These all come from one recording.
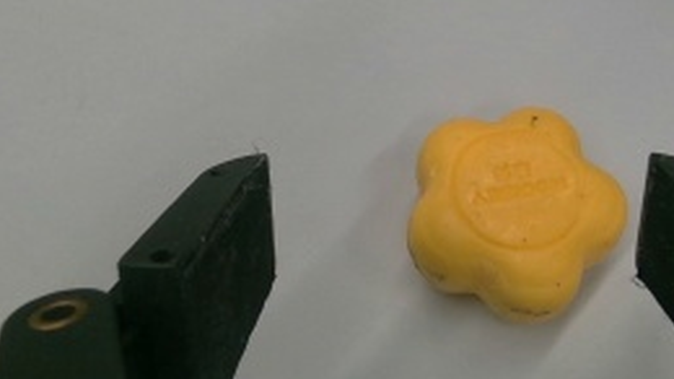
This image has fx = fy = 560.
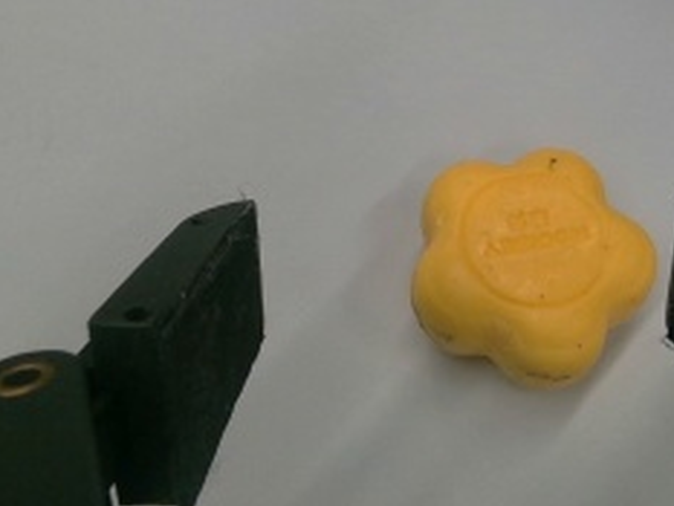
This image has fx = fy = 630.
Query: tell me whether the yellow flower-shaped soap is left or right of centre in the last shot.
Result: right
